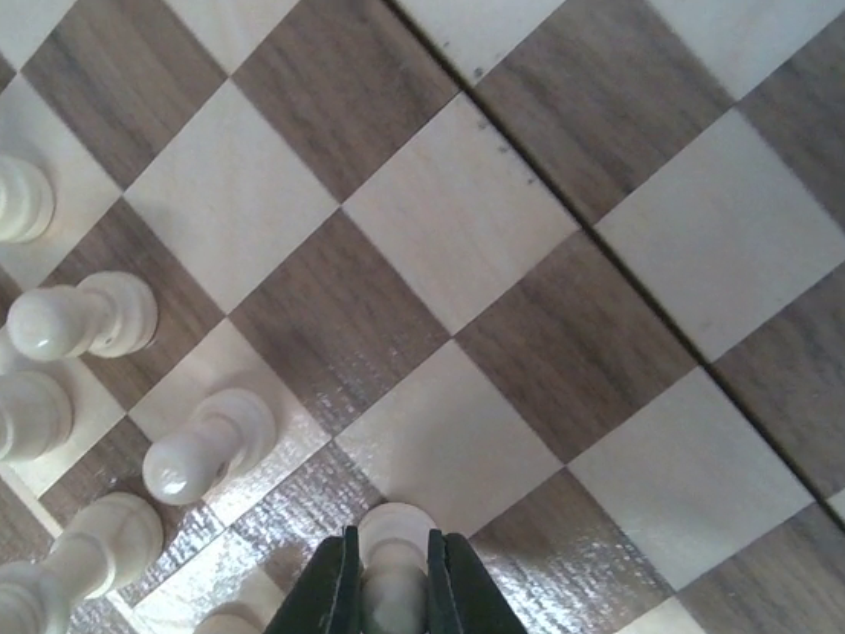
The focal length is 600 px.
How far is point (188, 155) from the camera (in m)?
0.108
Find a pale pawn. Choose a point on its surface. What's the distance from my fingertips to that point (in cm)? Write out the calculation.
Where the fingertips would meet: pixel (391, 567), depth ~ 9.6 cm
Pale pawn: pixel (103, 318), depth ~ 10.0 cm
Forward = object depth - fingertip depth = 10.0 - 9.6 = 0.4 cm
Right of the fingertips ~ -4.8 cm
Down from the fingertips ~ -4.0 cm
Distance = sqrt(forward**2 + right**2 + down**2) = sqrt(0.4**2 + (-4.8)**2 + (-4.0)**2) = 6.3 cm
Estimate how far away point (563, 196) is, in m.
0.099
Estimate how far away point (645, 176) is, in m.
0.097
